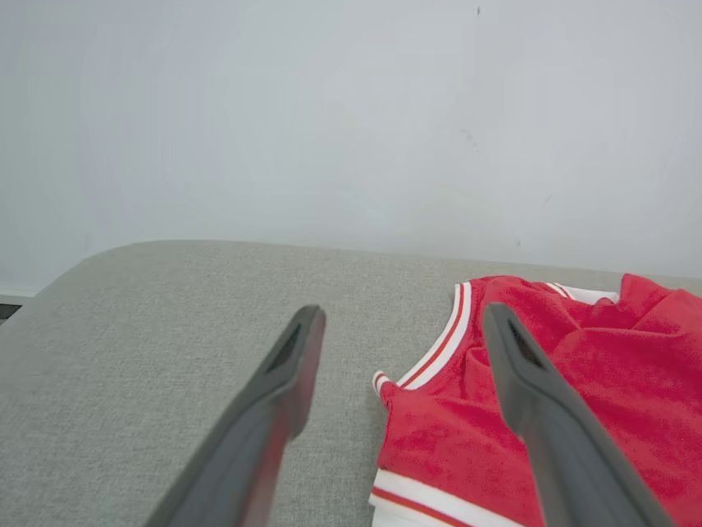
The point at (120, 5) or the point at (200, 300), farther from camera?
Options: the point at (200, 300) | the point at (120, 5)
Answer: the point at (120, 5)
Tell me how far into the scene the point at (603, 290) sits, measured from the camera.
Options: 1.377 m | 0.379 m | 0.722 m
Answer: 0.379 m
Find the distance between the point at (433, 325) and the camera.
Options: 0.313 m | 1.087 m | 0.474 m | 0.718 m
Answer: 0.313 m
Ranking the point at (223, 136) and the point at (351, 274) by distance from the camera, which comes out farther?
Options: the point at (223, 136) | the point at (351, 274)
Answer: the point at (223, 136)
Is distance camera to the point at (466, 20) smaller than 0.8 m?
Options: Yes | No
Answer: Yes
